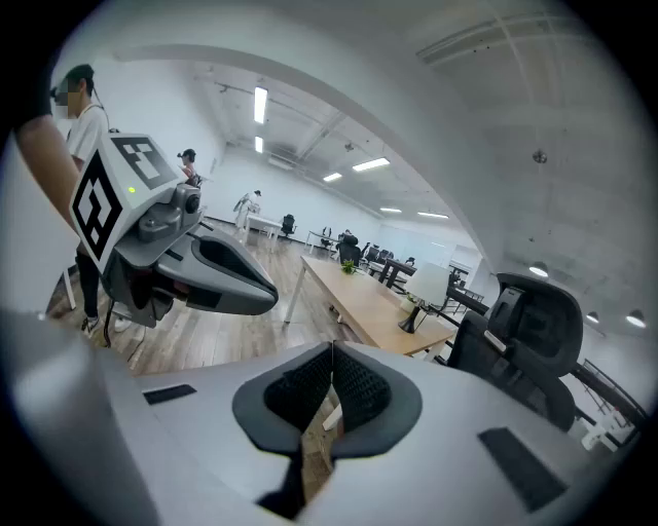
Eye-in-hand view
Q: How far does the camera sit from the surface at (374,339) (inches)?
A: Approximately 23.0 inches.
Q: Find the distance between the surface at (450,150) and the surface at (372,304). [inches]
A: That's roughly 84.8 inches.
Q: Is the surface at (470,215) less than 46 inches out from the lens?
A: No
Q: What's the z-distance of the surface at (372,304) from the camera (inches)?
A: I'd estimate 38.0 inches.
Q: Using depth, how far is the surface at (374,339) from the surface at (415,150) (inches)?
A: 69.4 inches
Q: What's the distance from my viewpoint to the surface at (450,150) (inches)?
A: That's 55.6 inches.
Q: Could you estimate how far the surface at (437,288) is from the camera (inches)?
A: Around 23.8 inches.
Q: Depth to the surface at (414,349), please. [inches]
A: About 23.3 inches from the camera.
